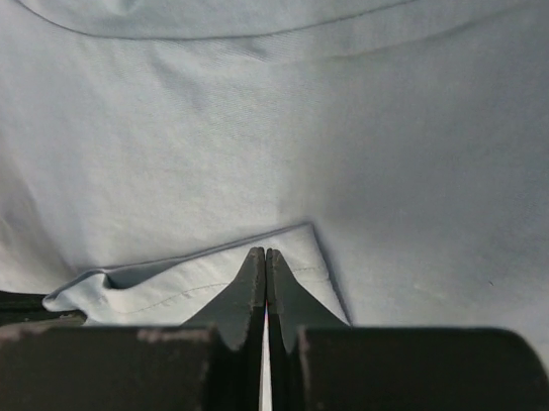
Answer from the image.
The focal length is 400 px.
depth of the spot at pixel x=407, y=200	5.5 inches
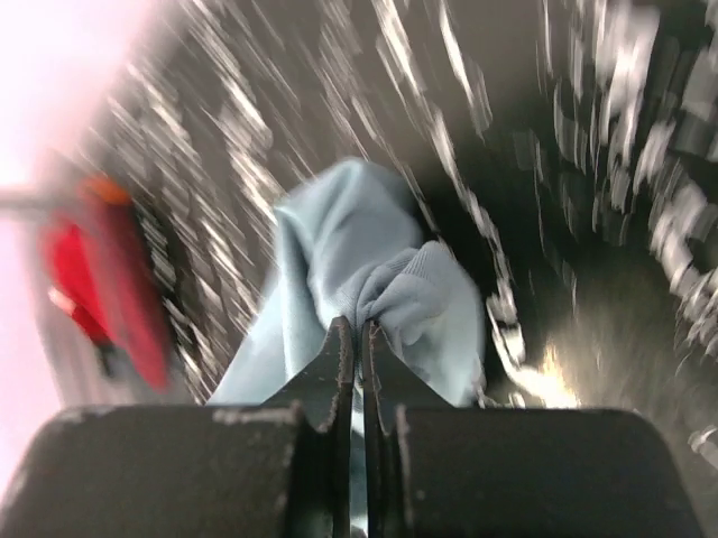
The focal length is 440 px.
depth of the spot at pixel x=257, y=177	18.2 inches
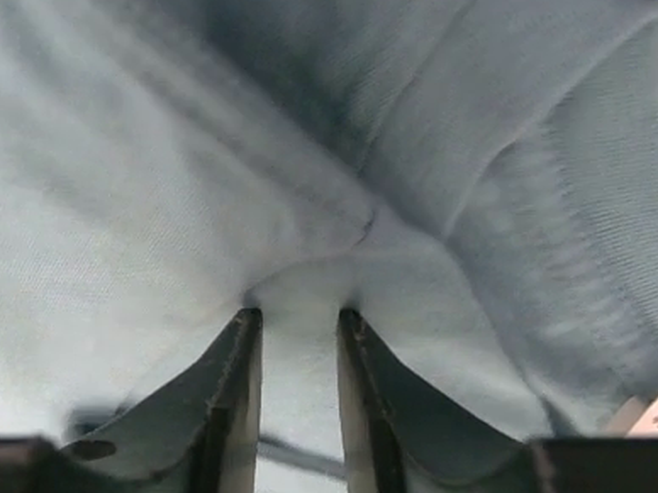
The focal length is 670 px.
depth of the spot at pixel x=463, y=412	3.6 inches
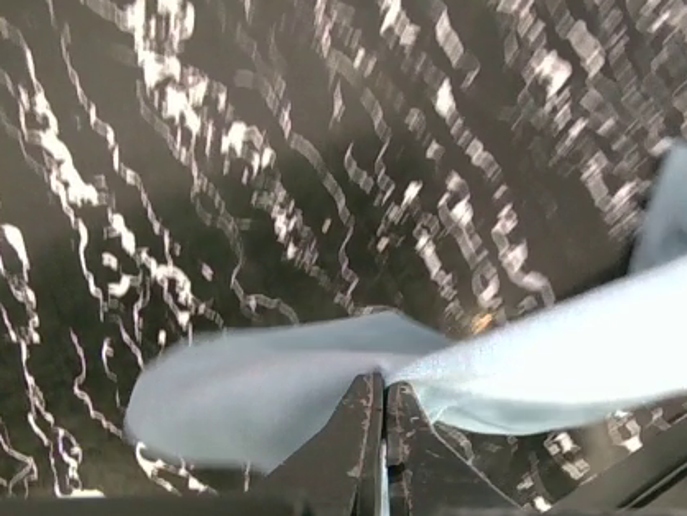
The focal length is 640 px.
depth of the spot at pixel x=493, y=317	21.1 inches
